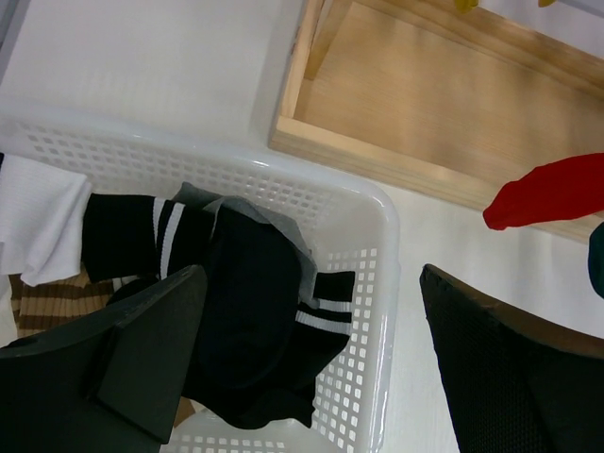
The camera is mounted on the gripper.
Q1. What depth does the camera see the surface at column 281, row 159 at (cm)? Roughly is fine.
A1. Approx. 29 cm.

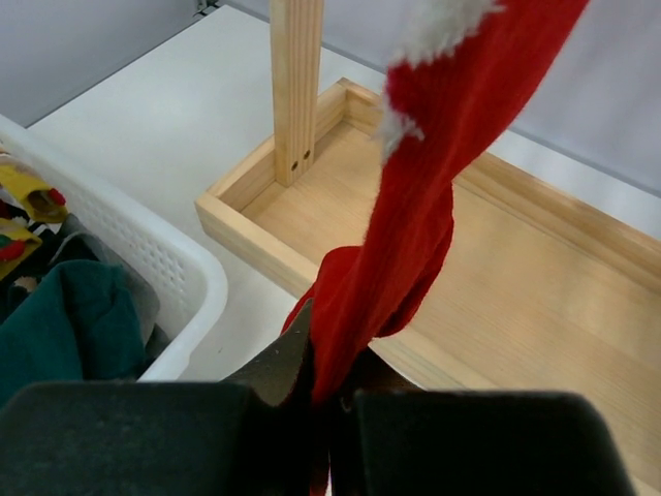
Q2. What depth does the camera see the surface at column 65, row 187 at (cm)? Roughly is fine.
A2. Approx. 31 cm.

